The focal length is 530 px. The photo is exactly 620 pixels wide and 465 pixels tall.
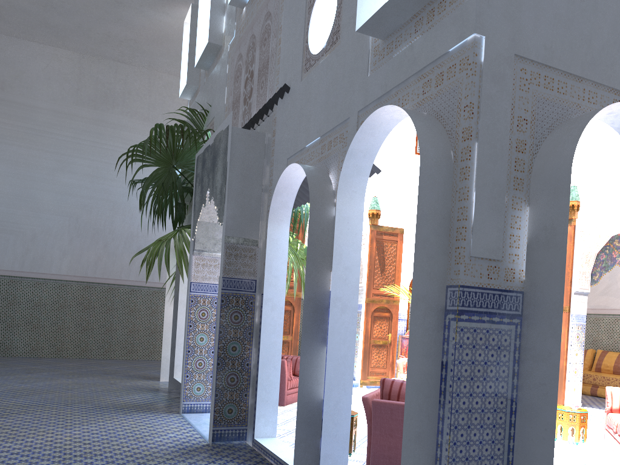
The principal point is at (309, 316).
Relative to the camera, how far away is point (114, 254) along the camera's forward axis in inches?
366

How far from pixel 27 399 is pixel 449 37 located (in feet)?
15.8

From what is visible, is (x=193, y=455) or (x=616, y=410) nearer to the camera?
(x=193, y=455)

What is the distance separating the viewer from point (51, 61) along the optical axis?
8.83 meters

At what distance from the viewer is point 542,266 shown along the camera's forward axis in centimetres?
192

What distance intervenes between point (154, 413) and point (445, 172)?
146 inches

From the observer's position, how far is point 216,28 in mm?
5396

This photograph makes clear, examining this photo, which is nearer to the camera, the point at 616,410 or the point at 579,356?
the point at 616,410

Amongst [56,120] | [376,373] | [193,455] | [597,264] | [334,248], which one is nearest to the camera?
[334,248]

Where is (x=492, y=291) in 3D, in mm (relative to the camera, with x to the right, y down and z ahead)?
(666, -90, 1936)

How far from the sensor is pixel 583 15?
2081 mm

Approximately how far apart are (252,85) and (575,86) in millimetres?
2922

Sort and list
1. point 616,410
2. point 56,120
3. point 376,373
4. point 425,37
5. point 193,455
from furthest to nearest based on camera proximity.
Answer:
point 56,120
point 376,373
point 616,410
point 193,455
point 425,37

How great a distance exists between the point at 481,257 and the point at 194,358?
3.45m

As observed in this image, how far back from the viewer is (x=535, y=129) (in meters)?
2.00

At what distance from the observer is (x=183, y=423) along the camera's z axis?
4.46 m

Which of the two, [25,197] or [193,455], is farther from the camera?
[25,197]

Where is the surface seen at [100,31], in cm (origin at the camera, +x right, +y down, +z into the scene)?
(-325, -442, 823)

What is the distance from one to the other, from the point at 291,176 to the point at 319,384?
1.28 meters

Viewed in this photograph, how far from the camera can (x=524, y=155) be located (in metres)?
1.98

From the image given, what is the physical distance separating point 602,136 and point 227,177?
520 cm

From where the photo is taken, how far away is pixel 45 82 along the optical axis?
8.80 m

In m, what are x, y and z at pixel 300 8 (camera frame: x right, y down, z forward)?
(-0.06, -2.00, 3.44)
